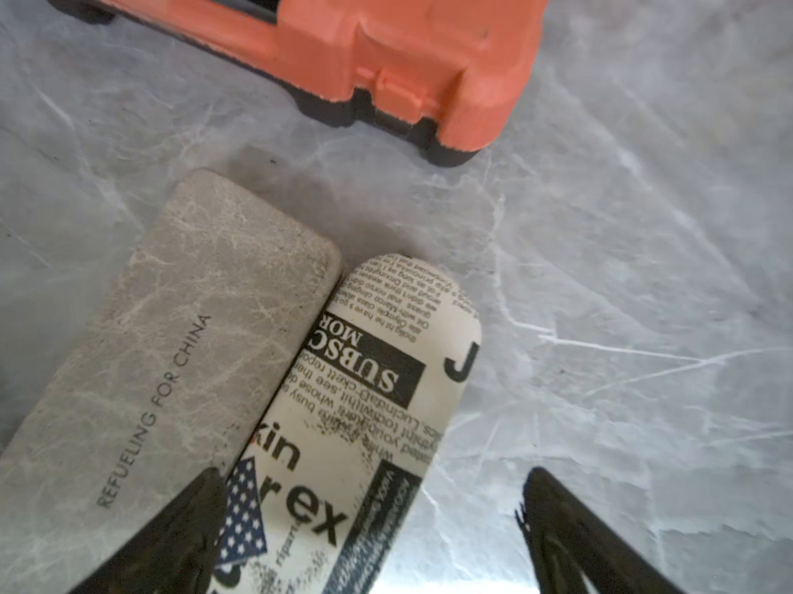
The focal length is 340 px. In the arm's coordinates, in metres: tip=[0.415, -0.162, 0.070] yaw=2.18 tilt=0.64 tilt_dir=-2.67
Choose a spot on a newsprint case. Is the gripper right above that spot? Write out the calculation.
Newsprint case: at (363, 375)
Going straight down, the gripper lands at: (368, 470)
Error right in the image ≈ -0.002 m
Error up in the image ≈ 0.029 m
Image right, in the arm's axes = (cos(yaw), sin(yaw)) = (cos(2.18), sin(2.18)) = (-0.572, 0.820)
Image up, in the arm's axes = (-sin(yaw), cos(yaw)) = (-0.820, -0.572)
Move = error right × image right + error up × image up = -0.002 × (-0.572, 0.820) + 0.029 × (-0.820, -0.572) = (-0.023, -0.018) m
Goal = tip + move = (0.415, -0.162) + (-0.023, -0.018) = (0.392, -0.180) m
Distance to move = √((-0.023)² + (-0.018)²) = 0.029 m
Lined up (within 0.02 m)? 0.029 ≥ 0.02, so no
